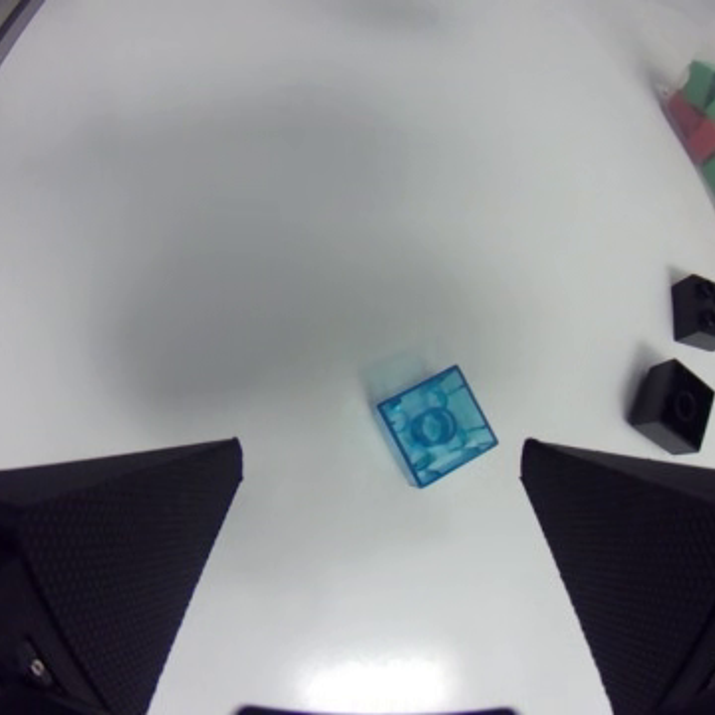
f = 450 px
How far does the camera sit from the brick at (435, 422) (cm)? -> I'd estimate 14.9 centimeters.
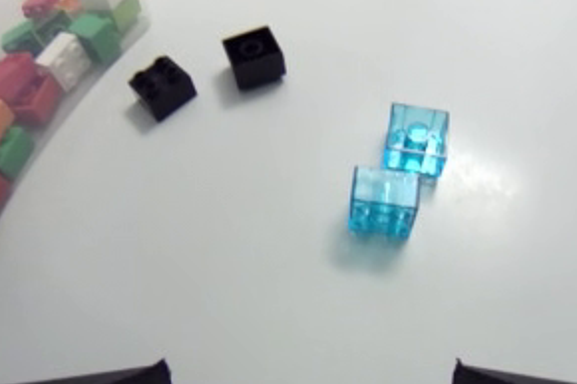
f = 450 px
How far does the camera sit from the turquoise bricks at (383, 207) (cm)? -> I'd estimate 20.4 centimeters.
